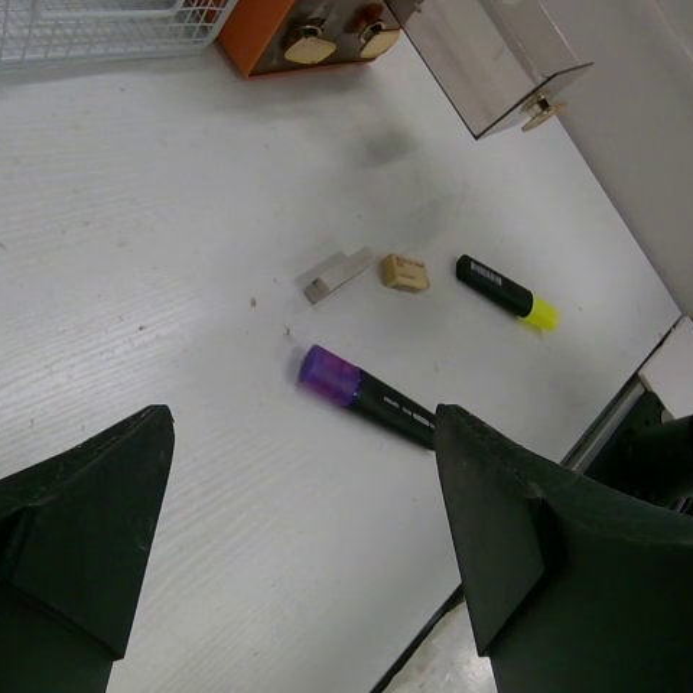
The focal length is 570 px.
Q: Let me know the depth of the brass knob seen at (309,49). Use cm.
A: I'd estimate 39.7 centimetres.
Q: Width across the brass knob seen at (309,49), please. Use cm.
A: Close to 2.7 centimetres.
